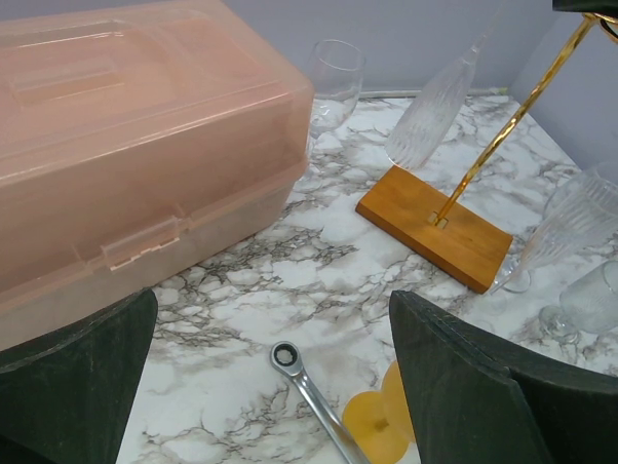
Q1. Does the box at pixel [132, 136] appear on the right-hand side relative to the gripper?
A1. No

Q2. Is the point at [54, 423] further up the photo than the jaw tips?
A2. No

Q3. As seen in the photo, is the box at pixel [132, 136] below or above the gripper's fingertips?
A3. Above

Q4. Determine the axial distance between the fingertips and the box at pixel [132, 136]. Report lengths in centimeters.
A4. 18.0 centimeters

